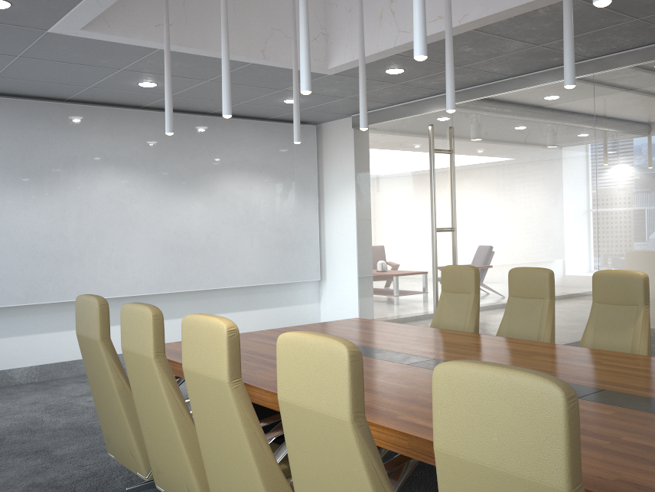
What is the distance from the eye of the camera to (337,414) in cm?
227

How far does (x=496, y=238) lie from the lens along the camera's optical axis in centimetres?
821

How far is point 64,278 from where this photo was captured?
8495 mm

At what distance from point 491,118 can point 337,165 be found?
3092mm

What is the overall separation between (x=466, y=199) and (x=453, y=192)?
0.78 ft

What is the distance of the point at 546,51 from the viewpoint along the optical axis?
675 cm

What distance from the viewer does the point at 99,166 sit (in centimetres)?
875

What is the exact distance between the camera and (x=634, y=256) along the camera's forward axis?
6.84m

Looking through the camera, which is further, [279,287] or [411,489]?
[279,287]

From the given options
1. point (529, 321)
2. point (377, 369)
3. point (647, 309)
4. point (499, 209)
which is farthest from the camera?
point (499, 209)

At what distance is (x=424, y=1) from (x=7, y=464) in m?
4.67

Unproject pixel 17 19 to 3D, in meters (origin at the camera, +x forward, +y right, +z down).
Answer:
(5.37, -2.45, -1.79)

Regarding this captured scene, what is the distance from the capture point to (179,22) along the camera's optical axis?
6186 millimetres

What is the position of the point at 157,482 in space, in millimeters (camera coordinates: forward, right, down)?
(4021, -996, 1382)

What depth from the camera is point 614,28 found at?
236 inches

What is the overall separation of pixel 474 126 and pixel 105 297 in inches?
204

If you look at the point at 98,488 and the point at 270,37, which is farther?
the point at 270,37

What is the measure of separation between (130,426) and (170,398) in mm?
820

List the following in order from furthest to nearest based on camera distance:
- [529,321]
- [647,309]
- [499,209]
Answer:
[499,209], [529,321], [647,309]

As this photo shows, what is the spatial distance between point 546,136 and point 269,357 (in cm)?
451

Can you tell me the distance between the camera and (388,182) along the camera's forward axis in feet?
31.9

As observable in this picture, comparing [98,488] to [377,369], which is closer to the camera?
[377,369]

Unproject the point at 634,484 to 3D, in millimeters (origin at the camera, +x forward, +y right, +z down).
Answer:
(2264, 1025, 795)
